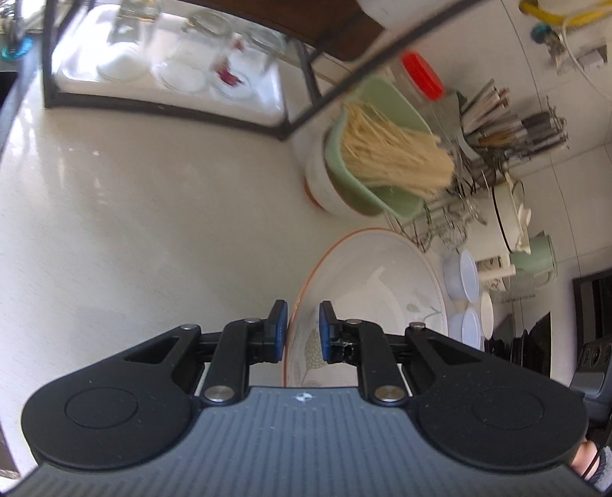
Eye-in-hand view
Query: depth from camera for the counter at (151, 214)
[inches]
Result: 8.9
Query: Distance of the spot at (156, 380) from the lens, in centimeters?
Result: 6.0
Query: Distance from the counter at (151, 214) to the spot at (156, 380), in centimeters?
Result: 20.2
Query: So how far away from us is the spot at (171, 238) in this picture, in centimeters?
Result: 23.4
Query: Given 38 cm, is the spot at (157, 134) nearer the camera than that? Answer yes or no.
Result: Yes.
